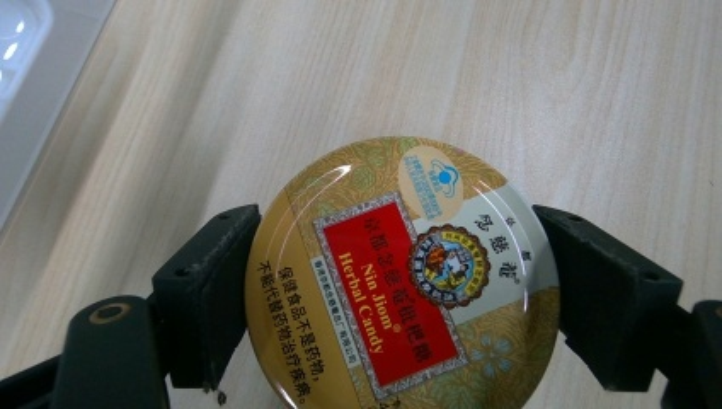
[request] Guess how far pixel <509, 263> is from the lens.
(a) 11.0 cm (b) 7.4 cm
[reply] b
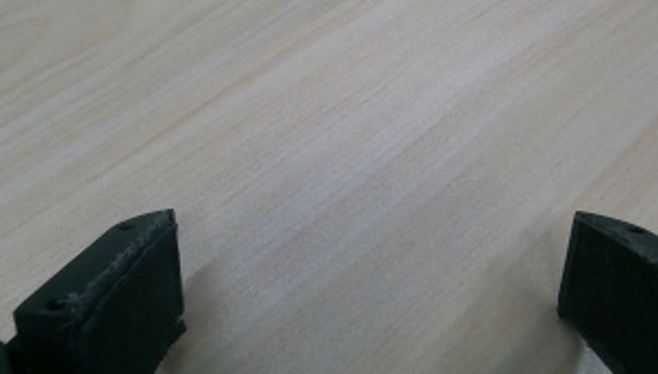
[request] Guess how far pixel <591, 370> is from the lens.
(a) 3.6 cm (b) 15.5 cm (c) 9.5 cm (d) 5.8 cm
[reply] c
